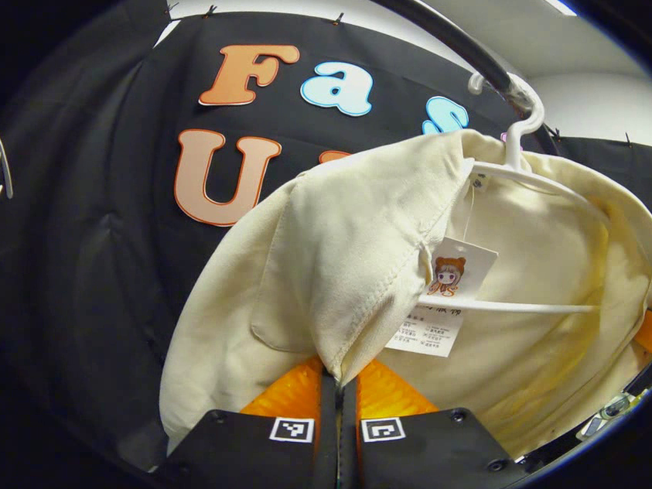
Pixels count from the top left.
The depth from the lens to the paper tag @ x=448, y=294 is 13.7 centimetres.
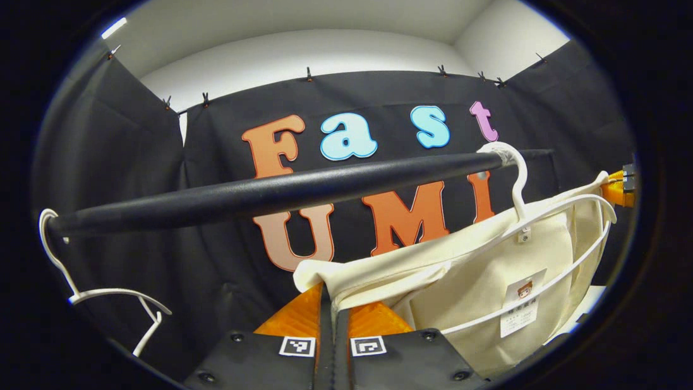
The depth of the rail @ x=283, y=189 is 8.3 centimetres.
